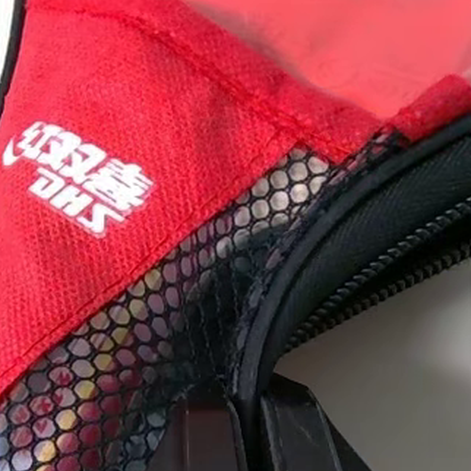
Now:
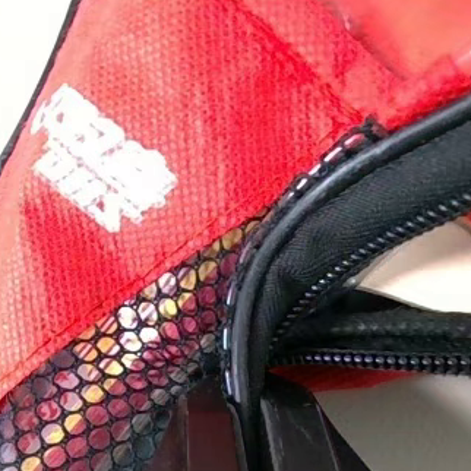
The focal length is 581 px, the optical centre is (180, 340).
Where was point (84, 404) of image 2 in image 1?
moved
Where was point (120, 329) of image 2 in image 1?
moved
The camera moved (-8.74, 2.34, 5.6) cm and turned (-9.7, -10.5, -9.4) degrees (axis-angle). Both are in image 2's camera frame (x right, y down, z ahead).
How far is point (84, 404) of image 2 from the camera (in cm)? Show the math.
Same point in image 1: it moved, so can't triangulate
Depth ≈ 10.2 cm
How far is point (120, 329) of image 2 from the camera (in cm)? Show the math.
Same point in image 1: it moved, so can't triangulate
Depth ≈ 9.9 cm
